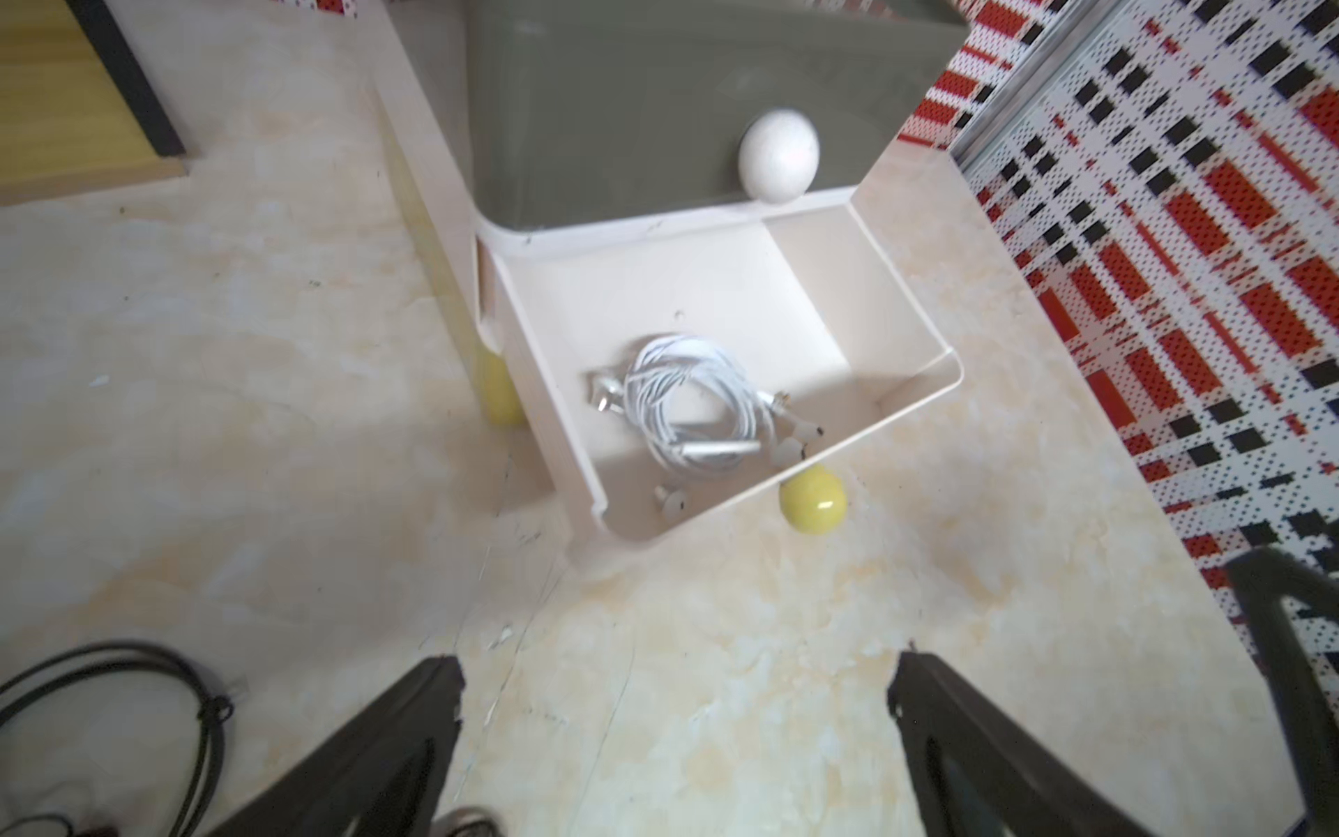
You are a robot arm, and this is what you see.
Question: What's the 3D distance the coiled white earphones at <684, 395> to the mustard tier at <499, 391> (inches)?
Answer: I get 4 inches.

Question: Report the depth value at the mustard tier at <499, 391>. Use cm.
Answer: Depth: 24 centimetres.

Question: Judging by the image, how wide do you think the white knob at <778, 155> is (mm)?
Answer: roughly 29 millimetres

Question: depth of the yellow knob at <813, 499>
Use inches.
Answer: That's 8 inches.

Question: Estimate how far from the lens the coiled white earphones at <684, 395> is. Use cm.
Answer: Looks like 23 centimetres.

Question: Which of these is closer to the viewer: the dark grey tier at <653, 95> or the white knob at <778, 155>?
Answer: The dark grey tier, it seems.

